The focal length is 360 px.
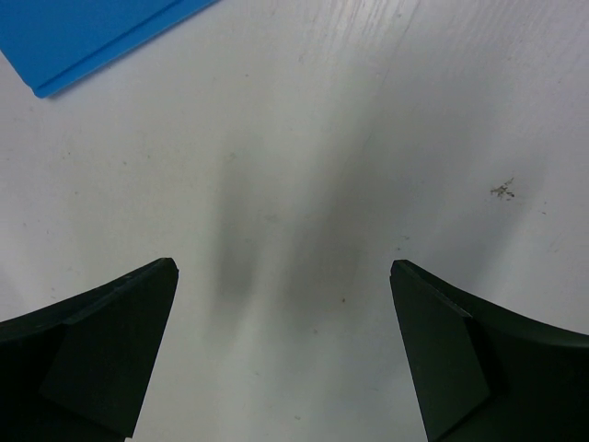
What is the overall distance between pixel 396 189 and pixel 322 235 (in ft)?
0.145

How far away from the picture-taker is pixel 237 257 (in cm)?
20.6

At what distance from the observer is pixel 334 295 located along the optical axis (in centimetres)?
20.2

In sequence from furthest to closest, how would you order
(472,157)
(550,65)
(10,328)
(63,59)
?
(63,59) > (472,157) > (550,65) > (10,328)

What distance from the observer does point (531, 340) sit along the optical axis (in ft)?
0.216

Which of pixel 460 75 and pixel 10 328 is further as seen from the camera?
pixel 460 75

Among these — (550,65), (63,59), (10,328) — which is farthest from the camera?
(63,59)

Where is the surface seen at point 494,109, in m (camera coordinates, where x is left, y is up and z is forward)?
(-0.079, 0.047, 0.143)

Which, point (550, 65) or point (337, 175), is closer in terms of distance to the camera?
point (550, 65)

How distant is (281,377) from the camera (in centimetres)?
24.3

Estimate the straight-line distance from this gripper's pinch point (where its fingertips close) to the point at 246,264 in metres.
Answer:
0.063

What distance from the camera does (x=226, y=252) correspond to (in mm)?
207

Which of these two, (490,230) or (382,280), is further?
(382,280)

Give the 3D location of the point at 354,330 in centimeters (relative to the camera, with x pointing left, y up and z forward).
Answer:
(-3.4, -6.1, 21.0)

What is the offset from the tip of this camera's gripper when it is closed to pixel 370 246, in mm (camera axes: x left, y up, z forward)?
(-43, 6, 34)

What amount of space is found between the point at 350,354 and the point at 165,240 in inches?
5.16

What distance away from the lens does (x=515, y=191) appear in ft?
0.508

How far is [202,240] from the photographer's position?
0.679ft

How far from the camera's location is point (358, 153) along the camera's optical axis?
0.537ft

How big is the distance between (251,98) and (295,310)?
0.121 meters

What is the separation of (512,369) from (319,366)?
0.177m

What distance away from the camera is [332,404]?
24.4 cm

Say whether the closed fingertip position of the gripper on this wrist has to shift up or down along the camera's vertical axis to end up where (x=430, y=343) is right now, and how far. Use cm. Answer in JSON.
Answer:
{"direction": "down", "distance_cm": 1.9}

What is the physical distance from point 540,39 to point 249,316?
0.196 m

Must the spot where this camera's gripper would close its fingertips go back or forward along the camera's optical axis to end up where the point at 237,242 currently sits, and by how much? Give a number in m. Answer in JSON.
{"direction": "forward", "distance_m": 0.052}

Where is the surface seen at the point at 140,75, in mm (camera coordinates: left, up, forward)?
(75, 72, 171)

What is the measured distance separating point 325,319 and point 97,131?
16.4 cm
